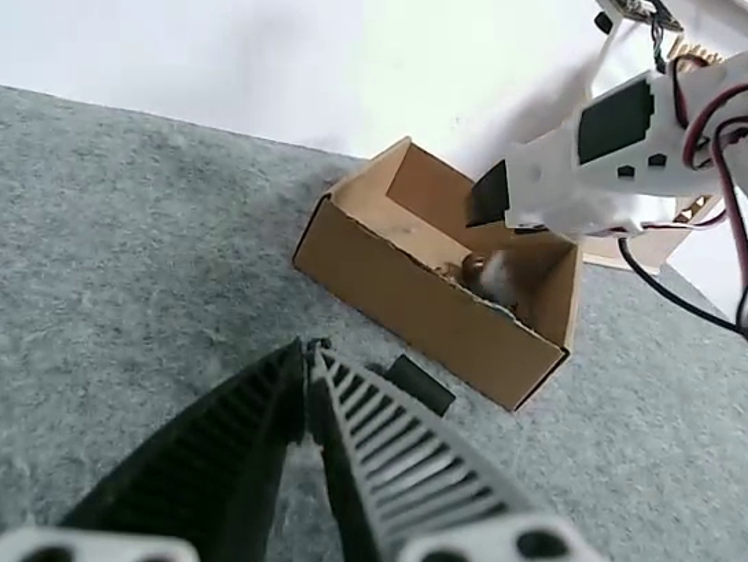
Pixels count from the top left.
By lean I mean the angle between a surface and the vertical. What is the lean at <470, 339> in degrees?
3 degrees.
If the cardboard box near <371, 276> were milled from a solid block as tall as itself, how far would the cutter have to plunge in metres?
0.046 m.
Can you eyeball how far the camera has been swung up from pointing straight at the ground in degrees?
59 degrees.
